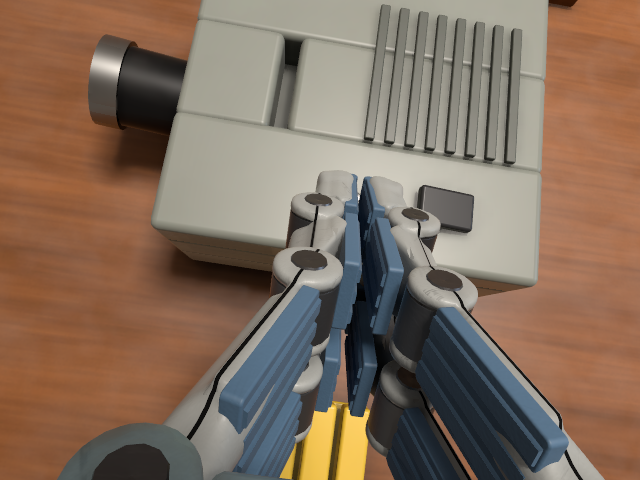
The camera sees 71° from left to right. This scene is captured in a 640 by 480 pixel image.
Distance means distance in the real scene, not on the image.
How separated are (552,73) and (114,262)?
0.41 meters

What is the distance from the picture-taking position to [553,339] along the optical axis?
358 mm

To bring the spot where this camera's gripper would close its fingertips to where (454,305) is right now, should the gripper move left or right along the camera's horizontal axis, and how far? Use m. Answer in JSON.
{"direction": "right", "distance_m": 0.017}

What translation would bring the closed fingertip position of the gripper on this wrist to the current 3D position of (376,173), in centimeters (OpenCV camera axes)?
(2.3, -4.5, 10.9)

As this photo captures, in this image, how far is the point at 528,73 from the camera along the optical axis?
0.917 feet

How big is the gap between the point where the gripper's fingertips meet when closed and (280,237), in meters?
0.10

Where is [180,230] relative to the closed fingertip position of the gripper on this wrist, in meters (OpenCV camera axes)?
(-0.086, -0.012, 0.096)

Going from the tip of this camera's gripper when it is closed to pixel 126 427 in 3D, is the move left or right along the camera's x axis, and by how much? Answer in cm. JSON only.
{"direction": "left", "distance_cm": 3.3}

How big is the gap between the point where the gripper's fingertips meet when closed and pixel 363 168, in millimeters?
120

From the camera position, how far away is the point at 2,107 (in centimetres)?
36.2

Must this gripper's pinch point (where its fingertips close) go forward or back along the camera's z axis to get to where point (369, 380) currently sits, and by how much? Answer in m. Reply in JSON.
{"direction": "back", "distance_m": 0.034}

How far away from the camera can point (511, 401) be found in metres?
0.07

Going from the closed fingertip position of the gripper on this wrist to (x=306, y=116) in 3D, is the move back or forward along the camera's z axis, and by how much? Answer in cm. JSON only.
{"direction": "forward", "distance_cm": 11.3}

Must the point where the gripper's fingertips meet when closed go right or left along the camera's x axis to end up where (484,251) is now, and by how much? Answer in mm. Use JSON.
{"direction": "right", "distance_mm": 83}

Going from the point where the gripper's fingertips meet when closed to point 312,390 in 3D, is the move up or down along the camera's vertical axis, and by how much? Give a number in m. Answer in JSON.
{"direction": "down", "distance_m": 0.029}

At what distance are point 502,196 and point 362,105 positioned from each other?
0.10 m

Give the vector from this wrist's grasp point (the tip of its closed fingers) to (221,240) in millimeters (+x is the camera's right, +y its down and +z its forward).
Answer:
(-64, -6, 101)

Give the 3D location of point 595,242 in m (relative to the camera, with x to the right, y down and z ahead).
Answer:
(0.232, 0.002, 0.378)

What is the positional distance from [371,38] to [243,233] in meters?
0.14

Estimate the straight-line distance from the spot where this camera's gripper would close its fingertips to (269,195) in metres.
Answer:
0.11
